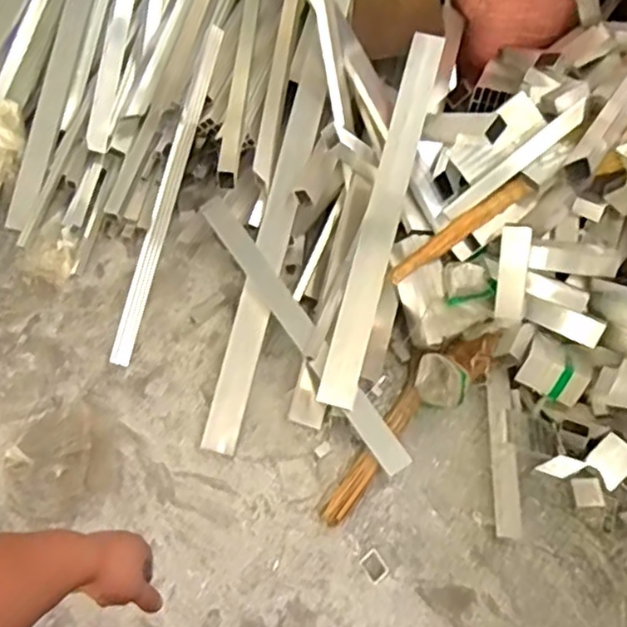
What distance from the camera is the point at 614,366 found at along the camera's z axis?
5.040 feet

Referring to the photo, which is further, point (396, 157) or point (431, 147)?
point (431, 147)

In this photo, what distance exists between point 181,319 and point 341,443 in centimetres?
55.6

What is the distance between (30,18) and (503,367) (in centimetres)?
187.8

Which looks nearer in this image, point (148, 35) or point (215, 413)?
point (215, 413)

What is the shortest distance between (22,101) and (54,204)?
1.161ft

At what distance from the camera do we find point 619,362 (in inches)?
60.23

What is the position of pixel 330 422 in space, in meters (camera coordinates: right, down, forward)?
(0.039, 0.260, 1.564)

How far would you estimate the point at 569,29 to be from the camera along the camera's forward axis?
192.4 centimetres

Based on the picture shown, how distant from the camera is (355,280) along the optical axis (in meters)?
1.549

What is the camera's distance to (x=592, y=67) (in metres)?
1.797

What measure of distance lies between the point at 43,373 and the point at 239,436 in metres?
0.579

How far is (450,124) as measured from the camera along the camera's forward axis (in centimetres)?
172.3

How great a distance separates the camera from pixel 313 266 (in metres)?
1.763

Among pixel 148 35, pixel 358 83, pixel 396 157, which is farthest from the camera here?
pixel 148 35

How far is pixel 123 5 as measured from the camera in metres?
2.039

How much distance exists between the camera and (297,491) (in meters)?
1.502

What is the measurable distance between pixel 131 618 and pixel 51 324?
82.0 cm

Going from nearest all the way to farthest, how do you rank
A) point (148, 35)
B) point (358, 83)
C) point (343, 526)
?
point (343, 526), point (358, 83), point (148, 35)

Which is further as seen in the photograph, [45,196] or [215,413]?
[45,196]

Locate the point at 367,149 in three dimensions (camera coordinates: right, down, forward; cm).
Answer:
(14.9, -45.3, 180.1)

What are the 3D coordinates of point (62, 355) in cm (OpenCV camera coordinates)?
(-68.1, 11.4, 172.9)

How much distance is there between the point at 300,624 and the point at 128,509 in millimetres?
463
